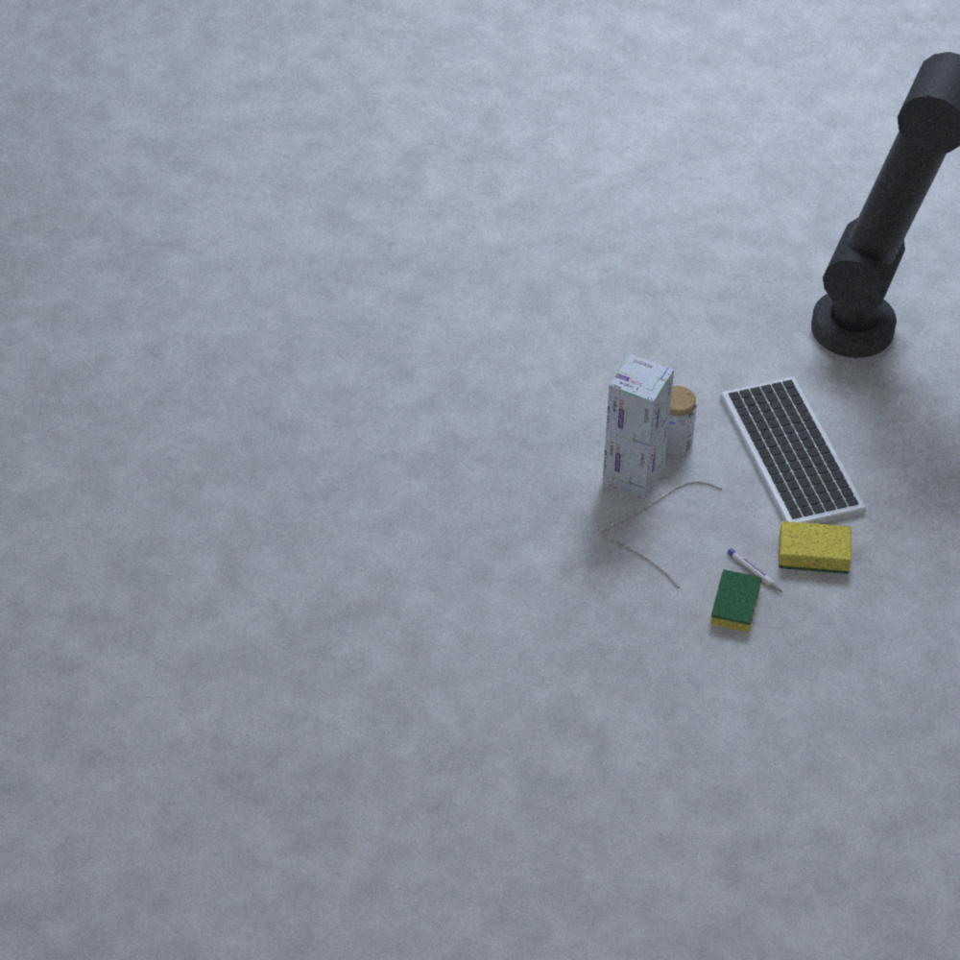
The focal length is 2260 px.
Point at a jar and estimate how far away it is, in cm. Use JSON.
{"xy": [681, 420], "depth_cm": 356.0}
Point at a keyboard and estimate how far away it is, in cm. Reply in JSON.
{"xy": [792, 452], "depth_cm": 360.6}
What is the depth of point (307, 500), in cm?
355.6
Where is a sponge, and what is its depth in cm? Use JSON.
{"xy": [815, 547], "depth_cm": 345.2}
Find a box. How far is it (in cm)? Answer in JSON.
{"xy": [636, 426], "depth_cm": 344.9}
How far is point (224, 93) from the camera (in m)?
4.231
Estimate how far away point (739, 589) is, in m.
3.407
